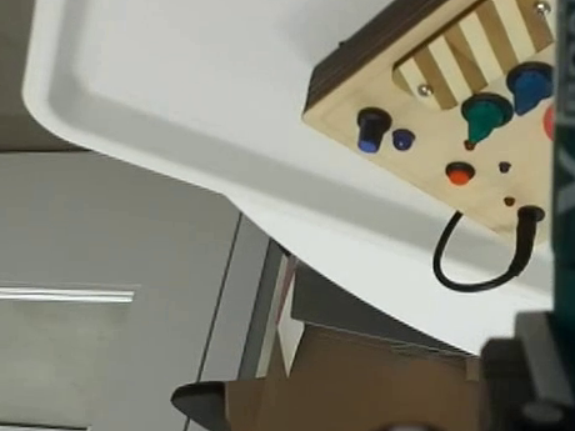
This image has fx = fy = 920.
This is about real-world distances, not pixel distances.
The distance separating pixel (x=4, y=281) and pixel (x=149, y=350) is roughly 32.3 cm.
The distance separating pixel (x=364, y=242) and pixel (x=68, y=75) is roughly 20.0 cm.
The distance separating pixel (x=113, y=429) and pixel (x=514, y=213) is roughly 135.2 cm.
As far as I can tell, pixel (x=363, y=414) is 99.6 cm from the camera.
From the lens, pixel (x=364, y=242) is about 57.1 cm away.
